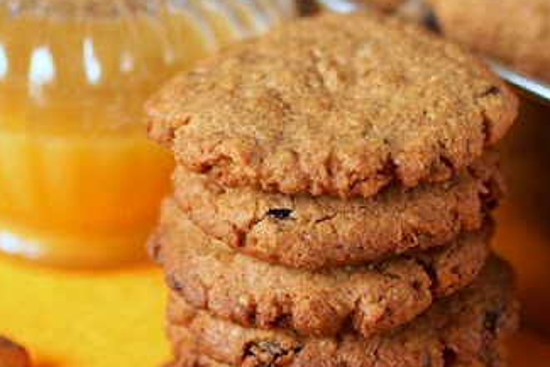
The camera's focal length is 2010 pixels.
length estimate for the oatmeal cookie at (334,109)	7.0 cm
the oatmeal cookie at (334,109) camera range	38.5 cm
